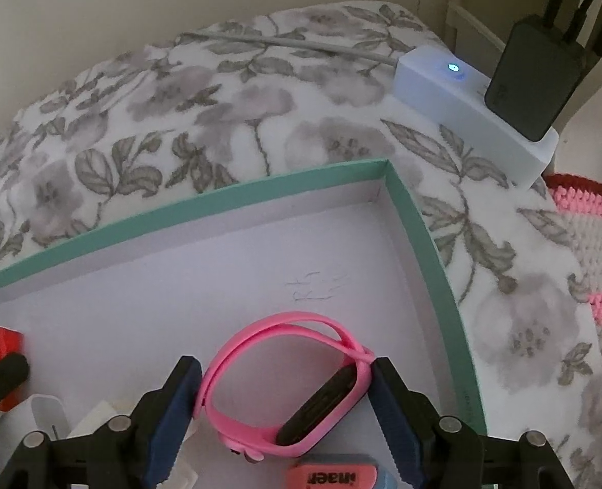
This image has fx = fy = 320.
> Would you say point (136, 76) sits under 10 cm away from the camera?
No
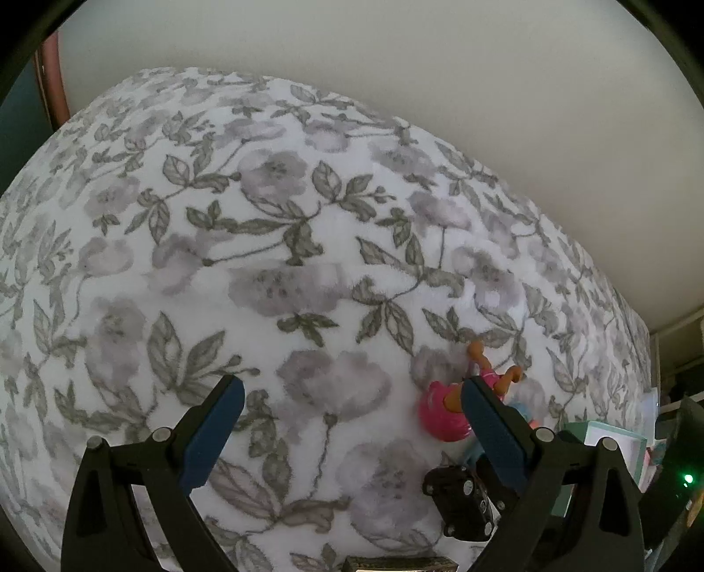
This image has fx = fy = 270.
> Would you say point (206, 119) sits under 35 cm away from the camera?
Yes
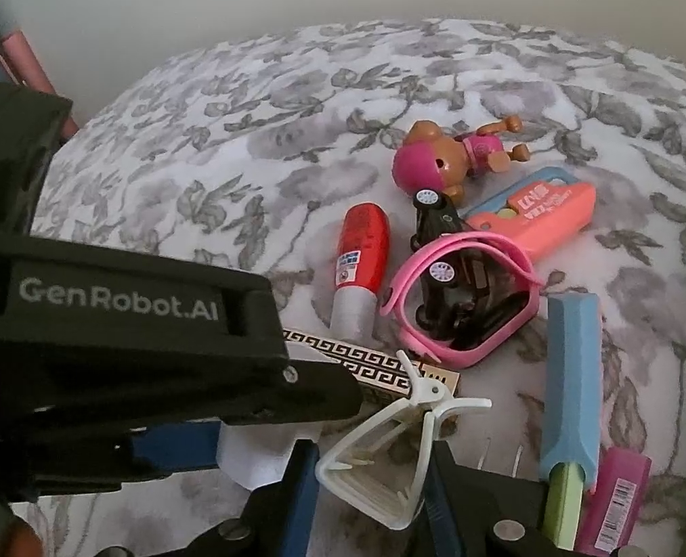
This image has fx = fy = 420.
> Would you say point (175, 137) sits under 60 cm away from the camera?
Yes
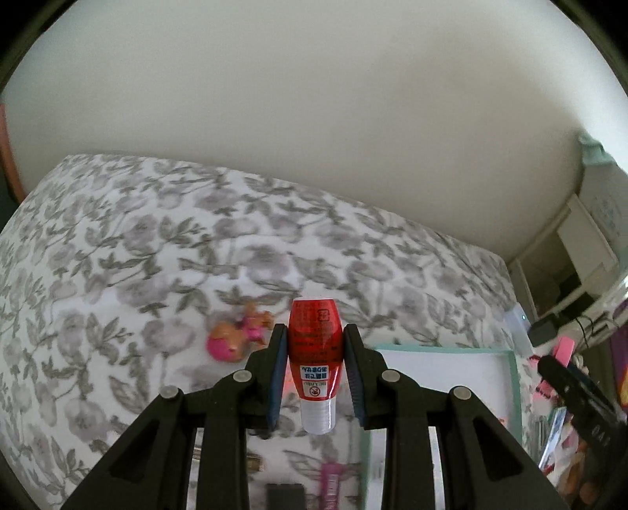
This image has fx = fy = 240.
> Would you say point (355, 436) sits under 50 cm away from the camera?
Yes
